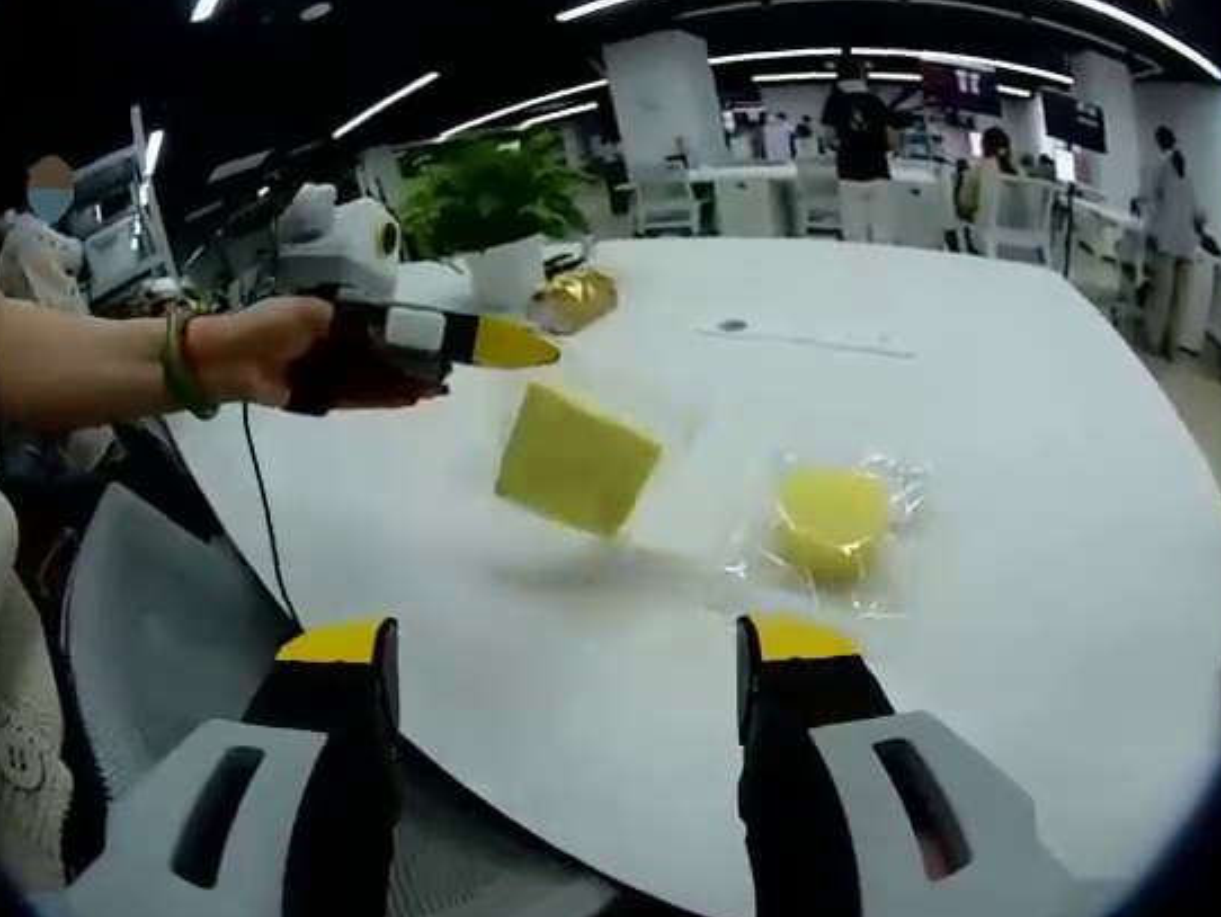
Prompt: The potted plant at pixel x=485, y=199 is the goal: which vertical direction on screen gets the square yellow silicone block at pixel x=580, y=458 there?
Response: Up

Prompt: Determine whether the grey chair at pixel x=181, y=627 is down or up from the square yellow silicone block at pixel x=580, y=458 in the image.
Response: Down

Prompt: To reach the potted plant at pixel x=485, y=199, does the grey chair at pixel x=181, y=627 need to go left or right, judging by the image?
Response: Right

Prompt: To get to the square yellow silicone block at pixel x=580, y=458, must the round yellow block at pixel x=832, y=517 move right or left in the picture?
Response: Left

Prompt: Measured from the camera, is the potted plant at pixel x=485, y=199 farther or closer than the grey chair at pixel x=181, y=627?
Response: Farther

